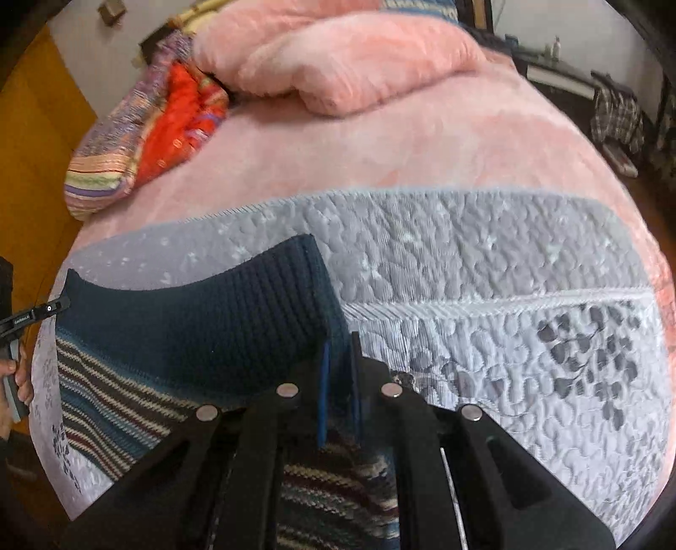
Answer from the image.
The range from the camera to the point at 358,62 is 36.9 centimetres.
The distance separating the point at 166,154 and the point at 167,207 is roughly 20.9 centimetres.
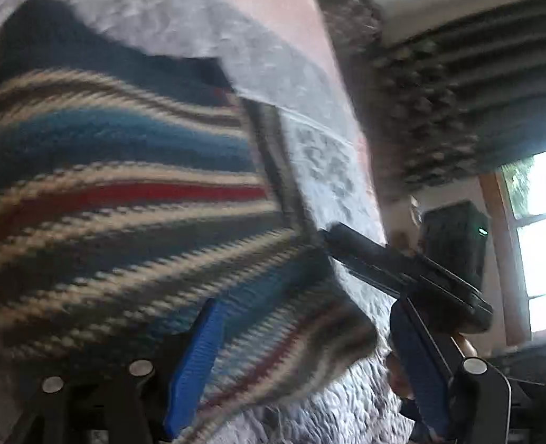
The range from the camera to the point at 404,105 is 229.7 centimetres.
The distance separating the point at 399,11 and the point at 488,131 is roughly 128.4 centimetres.
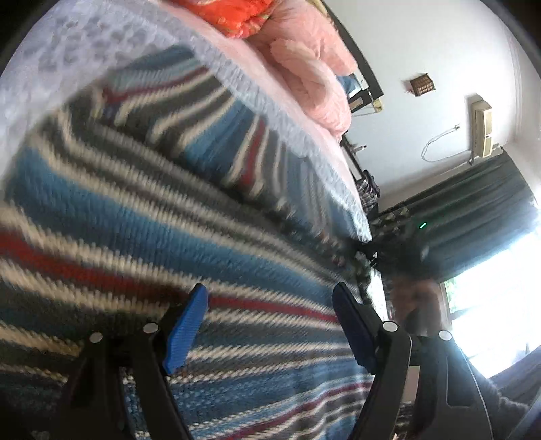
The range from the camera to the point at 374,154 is 220.2 centimetres.
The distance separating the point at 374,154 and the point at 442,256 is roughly 151.4 centimetres.
